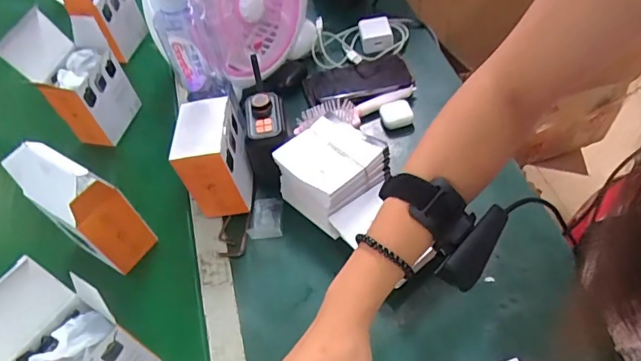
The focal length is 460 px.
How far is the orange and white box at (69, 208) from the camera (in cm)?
54.9
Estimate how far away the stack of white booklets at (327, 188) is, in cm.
58.4
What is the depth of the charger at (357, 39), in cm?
76.5
